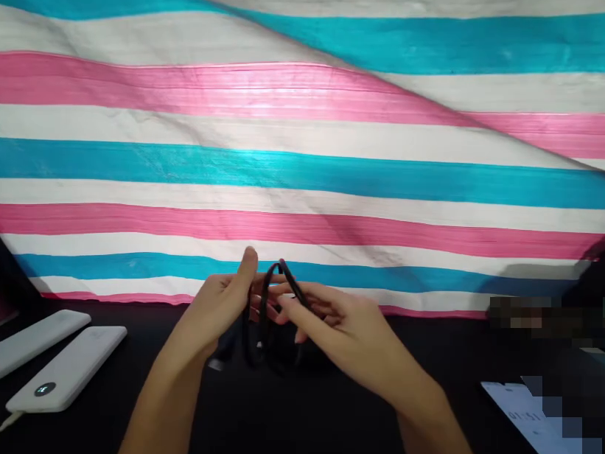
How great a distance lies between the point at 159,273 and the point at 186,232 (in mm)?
190

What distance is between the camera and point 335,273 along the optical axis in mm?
529

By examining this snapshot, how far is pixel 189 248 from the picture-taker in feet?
1.566

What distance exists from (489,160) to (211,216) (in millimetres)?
476

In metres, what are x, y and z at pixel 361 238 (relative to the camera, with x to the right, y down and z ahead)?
(0.114, 0.029, 0.467)

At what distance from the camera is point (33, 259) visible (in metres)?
0.522

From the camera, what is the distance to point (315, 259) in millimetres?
484

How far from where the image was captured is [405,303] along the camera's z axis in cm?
55.5

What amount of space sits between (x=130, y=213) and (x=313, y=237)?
1.212 ft

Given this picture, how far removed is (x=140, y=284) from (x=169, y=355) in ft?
1.599

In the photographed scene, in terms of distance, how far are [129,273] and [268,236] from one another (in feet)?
1.257

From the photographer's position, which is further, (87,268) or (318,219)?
(87,268)

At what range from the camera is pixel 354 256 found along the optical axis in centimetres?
49.3

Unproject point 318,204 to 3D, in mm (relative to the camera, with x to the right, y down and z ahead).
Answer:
(28, -56, 442)

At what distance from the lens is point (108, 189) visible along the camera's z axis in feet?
1.338

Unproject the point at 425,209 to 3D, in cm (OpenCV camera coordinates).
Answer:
(21.5, -3.9, 43.4)

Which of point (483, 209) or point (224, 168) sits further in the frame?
point (483, 209)

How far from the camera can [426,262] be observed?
1.730 ft

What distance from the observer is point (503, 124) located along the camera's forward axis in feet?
1.423

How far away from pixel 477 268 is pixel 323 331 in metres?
0.500

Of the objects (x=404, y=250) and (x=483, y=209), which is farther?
(x=404, y=250)
